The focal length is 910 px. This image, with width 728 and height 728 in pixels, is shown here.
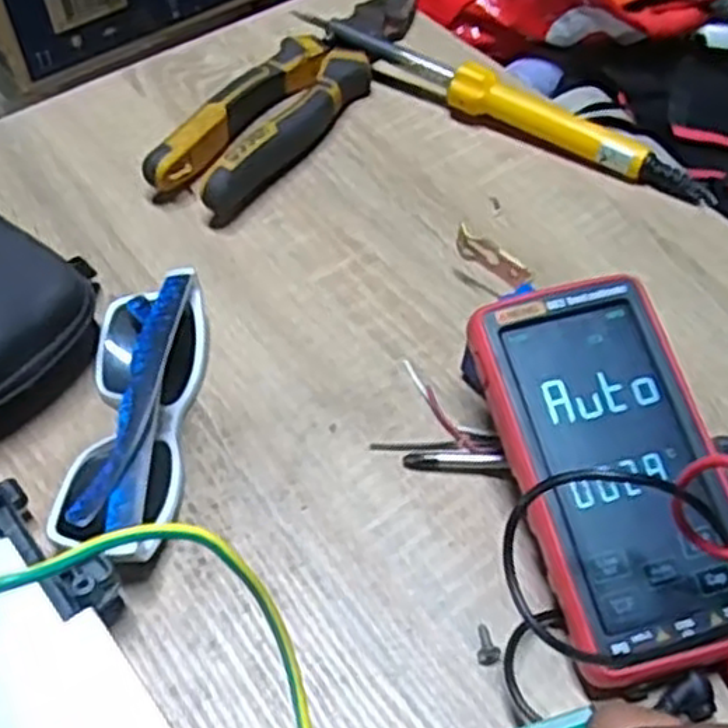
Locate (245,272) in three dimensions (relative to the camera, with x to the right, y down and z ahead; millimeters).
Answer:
(-60, -47, 458)

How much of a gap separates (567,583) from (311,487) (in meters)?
0.114

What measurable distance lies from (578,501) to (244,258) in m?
0.216

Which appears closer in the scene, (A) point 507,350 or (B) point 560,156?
(A) point 507,350

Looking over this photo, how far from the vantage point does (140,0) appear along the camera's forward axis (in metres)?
0.851

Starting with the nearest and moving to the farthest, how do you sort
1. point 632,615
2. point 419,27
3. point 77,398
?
1. point 632,615
2. point 77,398
3. point 419,27

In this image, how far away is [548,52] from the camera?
994 millimetres

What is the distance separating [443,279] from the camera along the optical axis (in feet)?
1.484

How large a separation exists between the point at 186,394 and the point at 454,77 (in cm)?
24.2

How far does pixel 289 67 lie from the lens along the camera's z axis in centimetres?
53.2

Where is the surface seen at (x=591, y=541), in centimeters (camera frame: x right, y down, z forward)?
(8.3, 6.4, 33.1)

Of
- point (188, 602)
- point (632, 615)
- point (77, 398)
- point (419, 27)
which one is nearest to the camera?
point (632, 615)

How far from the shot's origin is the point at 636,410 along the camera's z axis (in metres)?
0.352

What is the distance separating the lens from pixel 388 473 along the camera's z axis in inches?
15.25

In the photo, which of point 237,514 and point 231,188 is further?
point 231,188

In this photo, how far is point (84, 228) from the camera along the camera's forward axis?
479mm

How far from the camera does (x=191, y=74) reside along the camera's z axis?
1.853 ft

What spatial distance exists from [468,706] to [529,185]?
0.279 metres

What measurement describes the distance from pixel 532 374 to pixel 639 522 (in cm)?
6.8

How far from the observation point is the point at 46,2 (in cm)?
79.5

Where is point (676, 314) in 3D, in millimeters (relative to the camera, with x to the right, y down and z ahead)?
(150, -24, 436)

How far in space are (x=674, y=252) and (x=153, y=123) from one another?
12.03 inches
